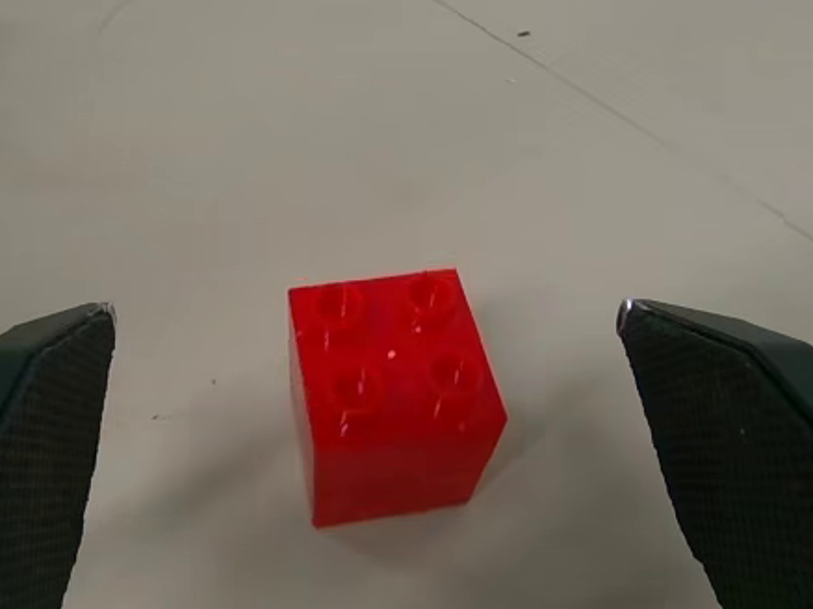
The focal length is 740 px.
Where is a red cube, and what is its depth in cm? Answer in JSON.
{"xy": [401, 413], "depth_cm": 10.8}
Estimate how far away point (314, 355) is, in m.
0.115
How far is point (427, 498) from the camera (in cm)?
12.5
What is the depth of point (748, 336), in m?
0.078
